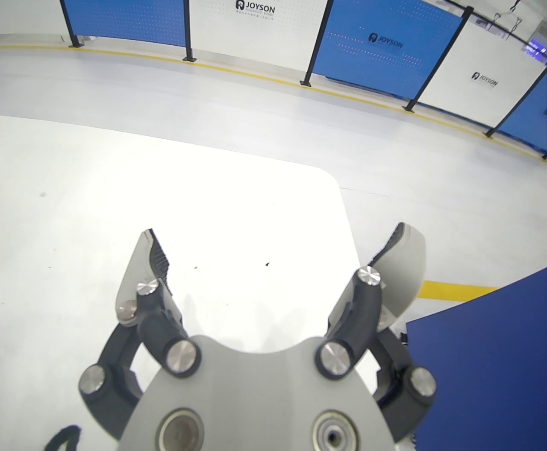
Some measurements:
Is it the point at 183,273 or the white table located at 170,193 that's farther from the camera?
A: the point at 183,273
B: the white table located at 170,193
B
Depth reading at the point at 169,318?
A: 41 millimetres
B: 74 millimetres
B
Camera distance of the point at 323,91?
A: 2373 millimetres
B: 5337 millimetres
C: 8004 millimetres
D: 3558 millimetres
A
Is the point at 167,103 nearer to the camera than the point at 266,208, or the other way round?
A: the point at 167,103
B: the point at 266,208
B
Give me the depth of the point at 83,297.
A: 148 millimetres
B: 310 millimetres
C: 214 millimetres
C
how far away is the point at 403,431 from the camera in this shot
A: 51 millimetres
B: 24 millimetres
A
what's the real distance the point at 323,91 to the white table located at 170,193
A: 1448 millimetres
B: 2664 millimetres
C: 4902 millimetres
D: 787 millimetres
B
